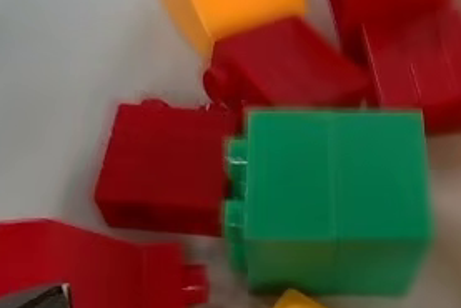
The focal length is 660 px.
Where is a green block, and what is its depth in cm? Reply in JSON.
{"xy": [328, 197], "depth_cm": 12.5}
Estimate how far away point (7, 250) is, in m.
0.12
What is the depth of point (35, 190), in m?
0.16
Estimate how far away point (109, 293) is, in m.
0.13
